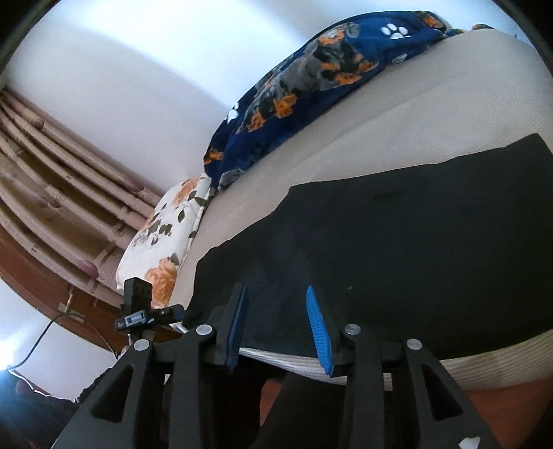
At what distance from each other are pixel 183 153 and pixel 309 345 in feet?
3.140

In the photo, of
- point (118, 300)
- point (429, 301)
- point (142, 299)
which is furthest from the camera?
point (118, 300)

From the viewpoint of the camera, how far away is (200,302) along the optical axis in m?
0.382

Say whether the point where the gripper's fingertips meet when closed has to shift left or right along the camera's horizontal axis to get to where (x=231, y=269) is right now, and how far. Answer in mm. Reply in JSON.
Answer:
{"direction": "left", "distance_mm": 74}

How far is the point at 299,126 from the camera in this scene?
49.0cm

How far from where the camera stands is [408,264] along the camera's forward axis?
15.0cm

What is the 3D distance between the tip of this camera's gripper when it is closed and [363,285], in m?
0.089

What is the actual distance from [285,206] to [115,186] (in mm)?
1120

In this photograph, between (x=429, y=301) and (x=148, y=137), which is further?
(x=148, y=137)

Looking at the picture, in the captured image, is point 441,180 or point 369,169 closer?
point 441,180

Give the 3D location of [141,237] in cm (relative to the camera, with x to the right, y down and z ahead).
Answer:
(-59.9, 1.2, 82.5)

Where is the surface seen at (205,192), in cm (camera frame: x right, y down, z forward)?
(-27.7, -16.8, 81.3)

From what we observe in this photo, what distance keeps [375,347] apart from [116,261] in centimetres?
124.1

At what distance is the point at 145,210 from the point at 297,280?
1.118 m

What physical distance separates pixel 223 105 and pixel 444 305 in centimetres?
80.5

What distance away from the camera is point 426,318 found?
11.7 centimetres

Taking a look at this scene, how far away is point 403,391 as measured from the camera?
0.049 m

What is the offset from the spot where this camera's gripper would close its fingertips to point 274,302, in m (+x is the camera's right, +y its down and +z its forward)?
(-0.002, 0.044, 0.114)

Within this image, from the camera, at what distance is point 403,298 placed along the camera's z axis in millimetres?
139

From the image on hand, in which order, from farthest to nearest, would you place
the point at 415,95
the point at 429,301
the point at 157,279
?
1. the point at 157,279
2. the point at 415,95
3. the point at 429,301

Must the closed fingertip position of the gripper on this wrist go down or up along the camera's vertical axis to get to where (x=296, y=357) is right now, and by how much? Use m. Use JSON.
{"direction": "down", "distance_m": 0.086}

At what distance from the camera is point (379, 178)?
8.40 inches

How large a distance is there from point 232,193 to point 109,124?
83.3 centimetres

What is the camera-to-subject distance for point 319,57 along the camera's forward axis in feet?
1.123

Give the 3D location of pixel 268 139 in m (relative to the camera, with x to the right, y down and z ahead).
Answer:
(-0.017, -0.261, 0.544)

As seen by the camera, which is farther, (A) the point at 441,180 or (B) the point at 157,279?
(B) the point at 157,279

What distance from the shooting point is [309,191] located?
0.295 metres
